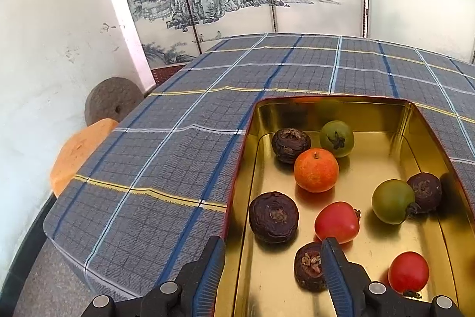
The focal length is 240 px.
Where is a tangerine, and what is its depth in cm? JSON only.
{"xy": [316, 168], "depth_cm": 19.6}
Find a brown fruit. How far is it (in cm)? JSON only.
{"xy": [273, 213], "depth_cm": 17.6}
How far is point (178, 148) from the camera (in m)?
0.277
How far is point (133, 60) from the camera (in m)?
1.370
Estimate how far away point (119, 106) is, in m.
1.284
